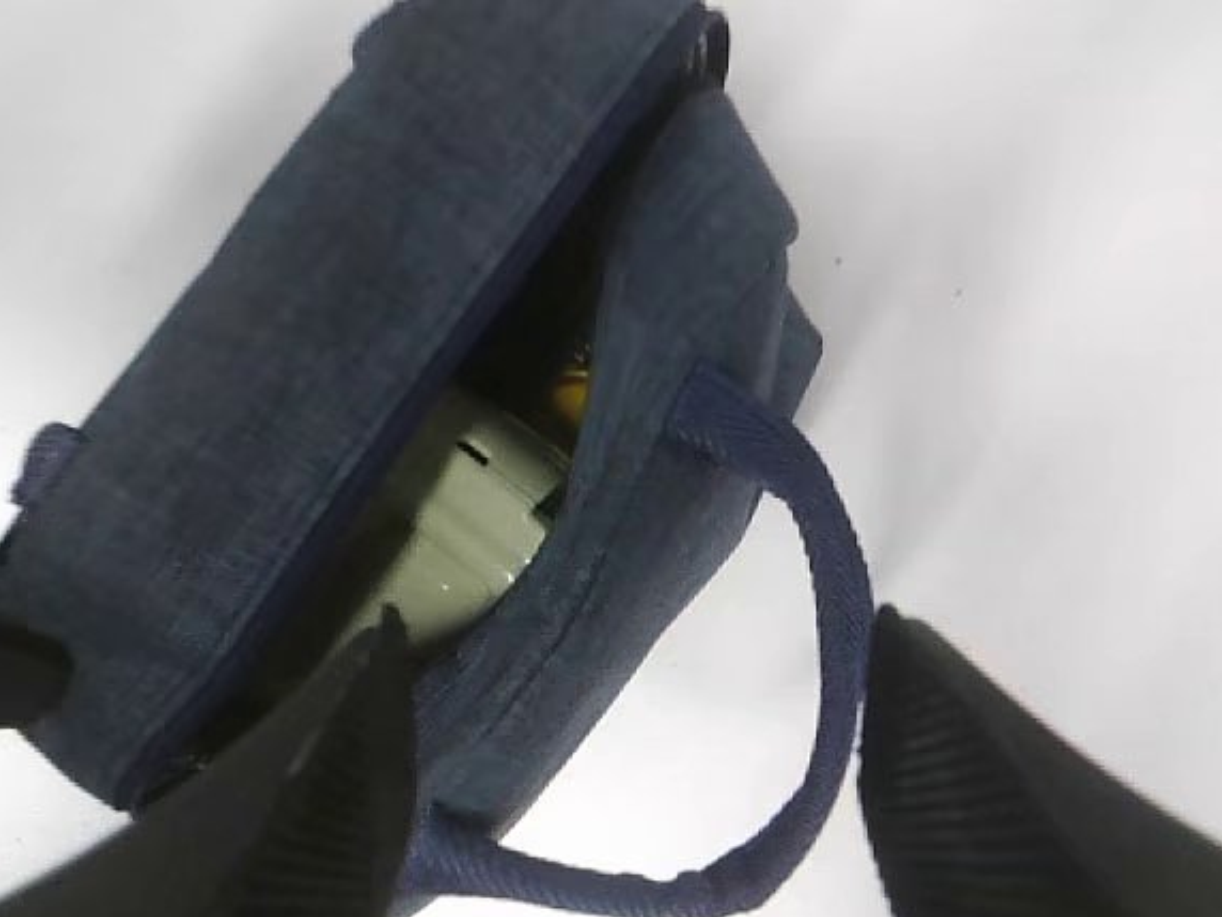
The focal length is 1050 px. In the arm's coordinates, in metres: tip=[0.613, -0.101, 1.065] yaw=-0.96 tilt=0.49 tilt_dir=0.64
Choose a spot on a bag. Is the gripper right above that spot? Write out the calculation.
Bag: pixel (530, 180)
Going straight down, the gripper lands at: (635, 621)
Offset right in the picture ≈ -0.022 m
Offset up in the picture ≈ 0.099 m
Picture right, in the arm's axes = (cos(yaw), sin(yaw)) = (cos(-0.96), sin(-0.96)) = (0.574, -0.819)
Picture up, in the arm's axes = (-sin(yaw), cos(yaw)) = (0.819, 0.574)
Move = offset right * picture right + offset up * picture up = -0.022 * (0.574, -0.819) + 0.099 * (0.819, 0.574) = (0.068, 0.075) m
Target = tip + move = (0.613, -0.101) + (0.068, 0.075) = (0.681, -0.026) m
Length of the move = sqrt(0.068^2 + 0.075^2) = 0.101 m
Lined up (within 0.02 m)? 0.101 >= 0.02, so no
